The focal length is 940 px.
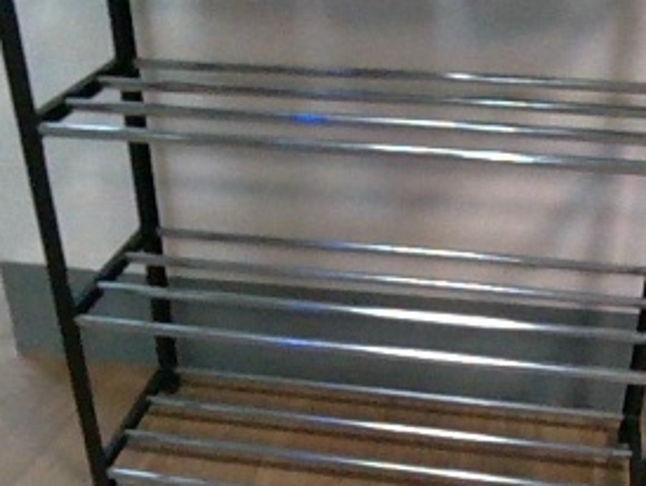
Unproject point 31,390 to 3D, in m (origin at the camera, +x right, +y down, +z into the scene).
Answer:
(-0.325, 0.166, 1.054)

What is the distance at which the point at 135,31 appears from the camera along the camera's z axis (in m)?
0.899

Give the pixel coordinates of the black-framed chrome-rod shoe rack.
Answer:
(383,156)

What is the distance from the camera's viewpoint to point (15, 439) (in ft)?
3.183

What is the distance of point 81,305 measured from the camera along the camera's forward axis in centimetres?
84.4

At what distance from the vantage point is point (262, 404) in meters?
0.986

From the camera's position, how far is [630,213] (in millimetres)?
848

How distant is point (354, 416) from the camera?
3.186ft

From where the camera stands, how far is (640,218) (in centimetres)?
84.8

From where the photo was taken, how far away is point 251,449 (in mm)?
901
